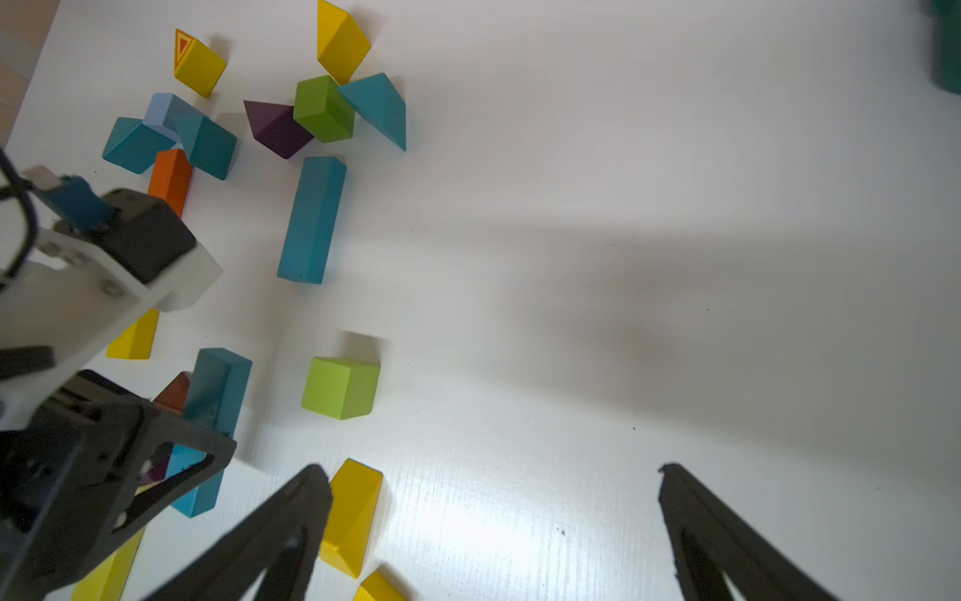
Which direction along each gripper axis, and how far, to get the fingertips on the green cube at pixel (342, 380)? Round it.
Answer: left 9 centimetres, then down 4 centimetres, then forward 10 centimetres
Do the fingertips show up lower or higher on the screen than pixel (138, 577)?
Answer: higher
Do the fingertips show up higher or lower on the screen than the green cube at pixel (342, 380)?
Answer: lower
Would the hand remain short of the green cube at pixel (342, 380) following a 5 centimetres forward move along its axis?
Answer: yes
